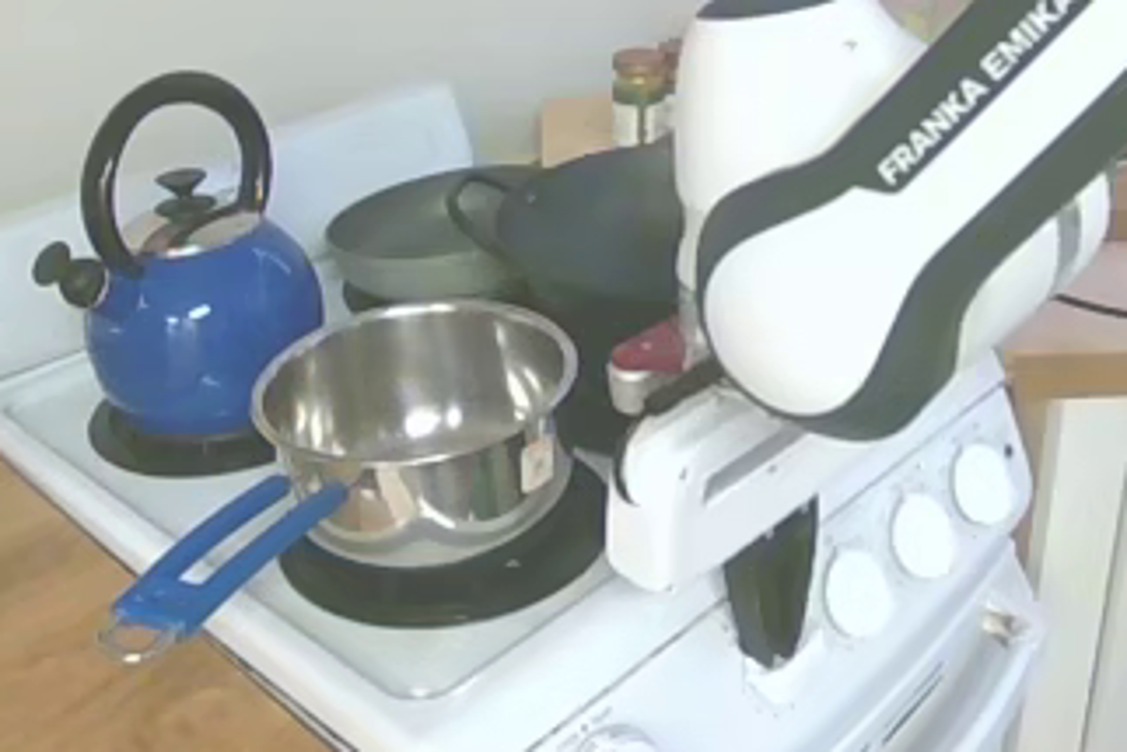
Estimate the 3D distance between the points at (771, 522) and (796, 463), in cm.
3.4
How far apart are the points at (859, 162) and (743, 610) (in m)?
0.34
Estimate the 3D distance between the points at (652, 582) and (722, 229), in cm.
19.4
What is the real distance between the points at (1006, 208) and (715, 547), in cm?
26.2
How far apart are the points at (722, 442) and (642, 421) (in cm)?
3.9
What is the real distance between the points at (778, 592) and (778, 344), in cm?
26.4
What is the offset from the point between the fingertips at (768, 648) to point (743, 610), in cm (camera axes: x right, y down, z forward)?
-1.6, -2.5, -1.8
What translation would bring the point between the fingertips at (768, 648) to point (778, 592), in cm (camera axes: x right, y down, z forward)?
-0.1, -3.7, -3.1
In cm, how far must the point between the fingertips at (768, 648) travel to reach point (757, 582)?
6.2
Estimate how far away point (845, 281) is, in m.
0.44
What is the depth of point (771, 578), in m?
0.67
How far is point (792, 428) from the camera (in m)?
0.64
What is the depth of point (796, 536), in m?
0.68
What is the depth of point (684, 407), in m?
0.60
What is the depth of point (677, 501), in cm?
58.8
